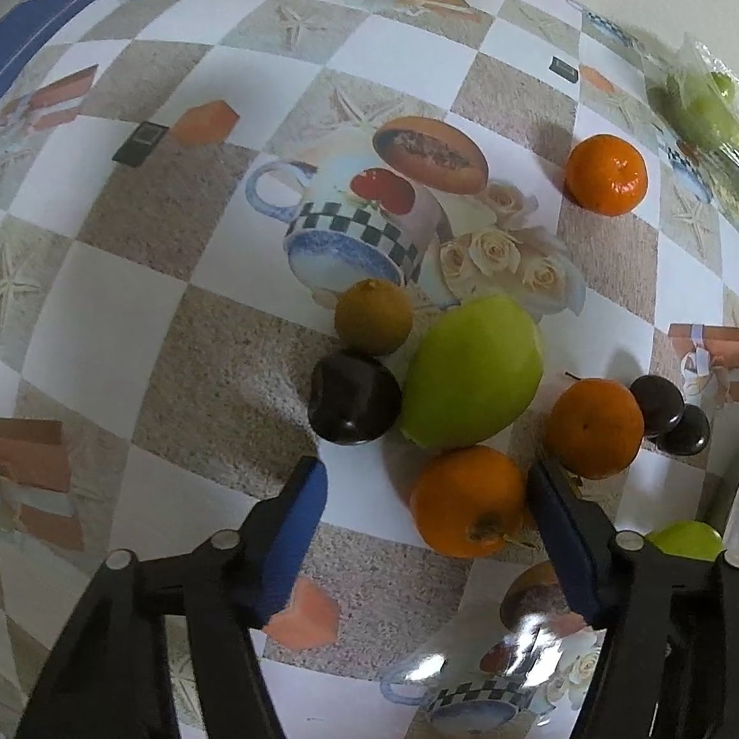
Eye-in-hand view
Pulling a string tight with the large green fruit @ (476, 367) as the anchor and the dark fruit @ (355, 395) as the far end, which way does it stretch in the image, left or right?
left
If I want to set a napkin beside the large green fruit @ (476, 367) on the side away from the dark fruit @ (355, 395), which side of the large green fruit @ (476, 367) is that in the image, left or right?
right
